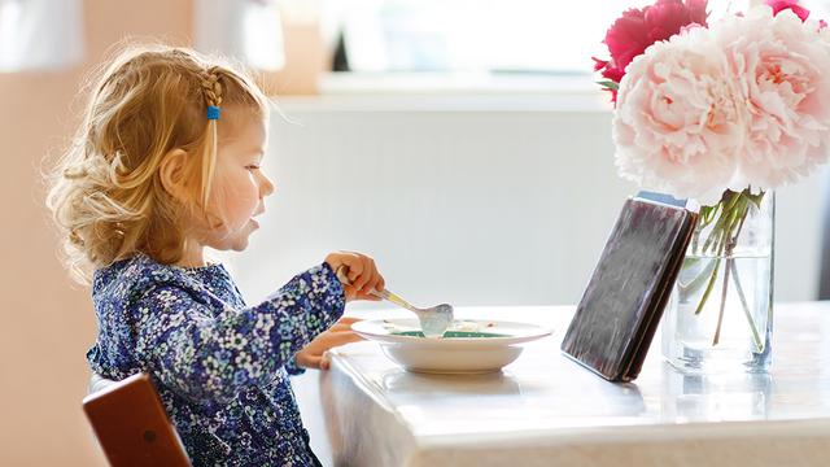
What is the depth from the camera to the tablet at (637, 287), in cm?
121.7
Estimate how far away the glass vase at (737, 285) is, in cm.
121.5
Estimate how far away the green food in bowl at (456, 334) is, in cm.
136.3
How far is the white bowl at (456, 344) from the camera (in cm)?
118.8
